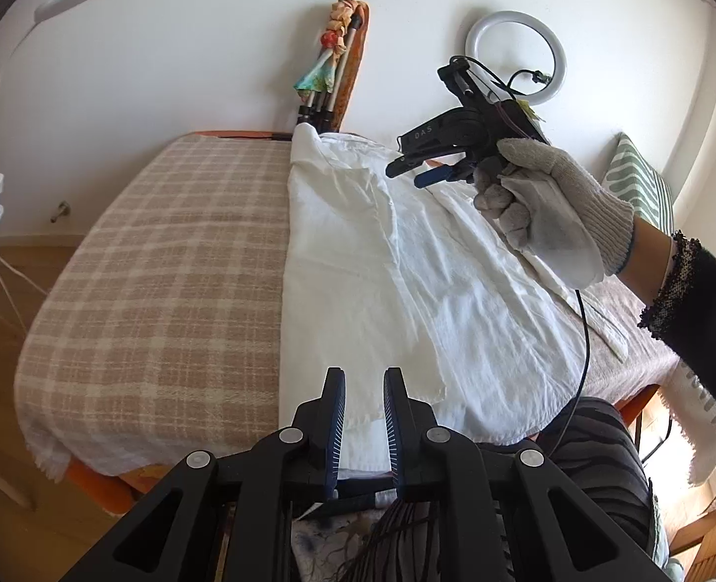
Question: What distance is there between the surface at 356,197 and the surface at 204,366? Report lengths in cm. Number only.
Answer: 26.3

Question: How far off is the surface at 322,540 from whoever took this picture? Report lengths in cm. Number only.
Answer: 34.0

Question: What's the z-distance of the surface at 204,366 from the camera? Report lengths in cm. Number only.
Answer: 18.5

Question: Estimate depth: the surface at 233,84. Report lengths in cm. Number only.
Answer: 50.9

